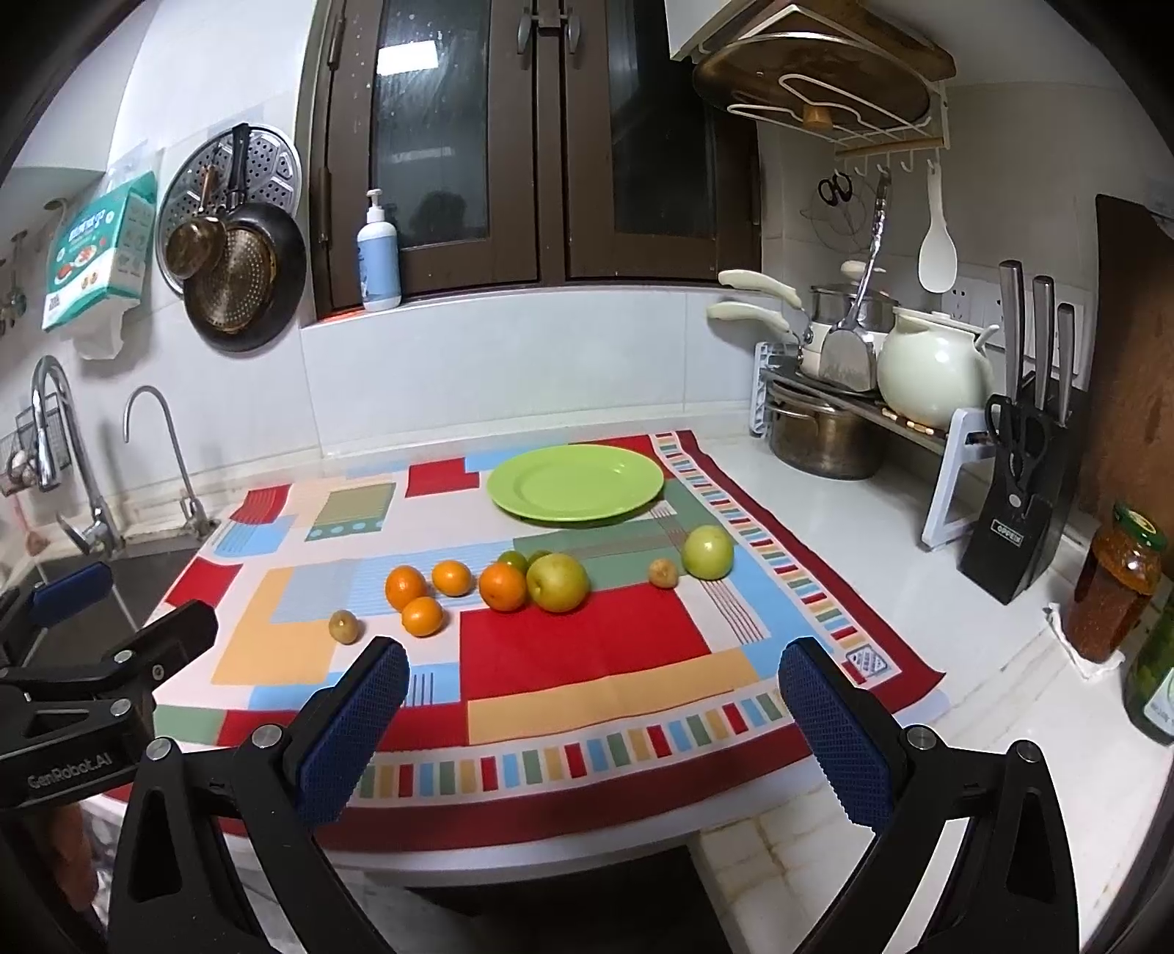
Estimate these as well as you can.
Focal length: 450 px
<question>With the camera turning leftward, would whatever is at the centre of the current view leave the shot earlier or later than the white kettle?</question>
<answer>Later</answer>
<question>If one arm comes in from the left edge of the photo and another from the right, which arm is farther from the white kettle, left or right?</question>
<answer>Left</answer>
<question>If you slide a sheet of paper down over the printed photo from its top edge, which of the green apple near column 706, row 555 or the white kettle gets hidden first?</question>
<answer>The white kettle</answer>
